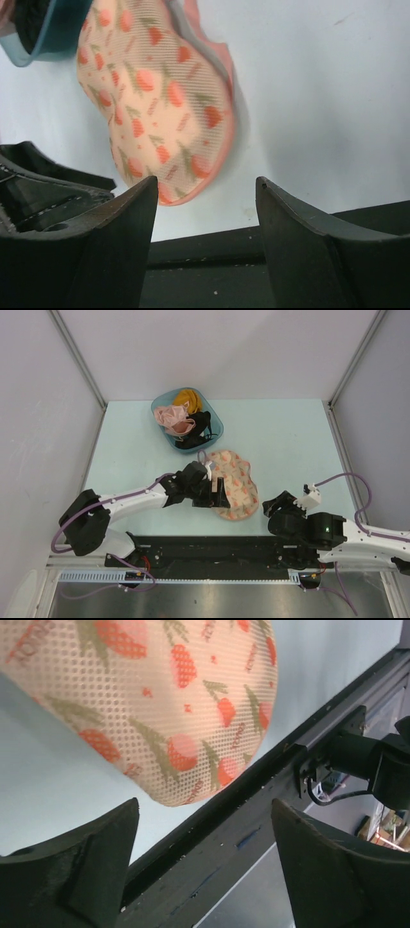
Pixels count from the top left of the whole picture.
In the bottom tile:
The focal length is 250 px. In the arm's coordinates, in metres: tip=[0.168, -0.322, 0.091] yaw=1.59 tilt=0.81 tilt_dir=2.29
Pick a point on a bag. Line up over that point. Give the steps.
Bag: at (161, 704)
Spot straight below the gripper: (178, 784)
Offset right in the picture ≈ -0.008 m
Offset up in the picture ≈ 0.053 m
Picture right, in the arm's axes = (cos(yaw), sin(yaw)) = (cos(1.59), sin(1.59)) = (-0.019, 1.000)
Picture up, in the arm's axes = (-sin(yaw), cos(yaw)) = (-1.000, -0.019)
Move = offset right · picture right + offset up · picture up = -0.008 · (-0.019, 1.000) + 0.053 · (-1.000, -0.019) = (-0.053, -0.009) m
Goal = tip + move = (0.168, -0.322) + (-0.053, -0.009) = (0.115, -0.331) m
Length of the move = √((-0.053)² + (-0.009)²) = 0.054 m
Lined up to begin with (within 0.02 m)? 0.054 ≥ 0.02, so no
